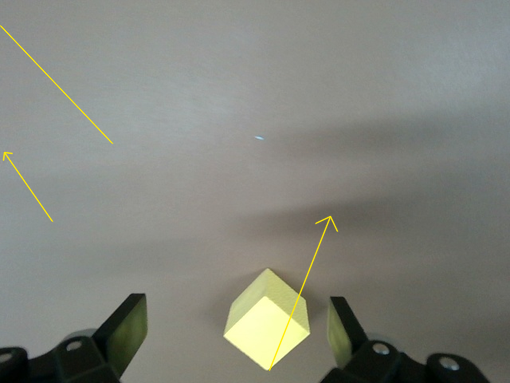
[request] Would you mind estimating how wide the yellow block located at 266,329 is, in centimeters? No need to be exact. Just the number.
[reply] 9
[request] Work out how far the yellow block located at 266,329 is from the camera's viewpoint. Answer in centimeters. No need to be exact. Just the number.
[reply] 30
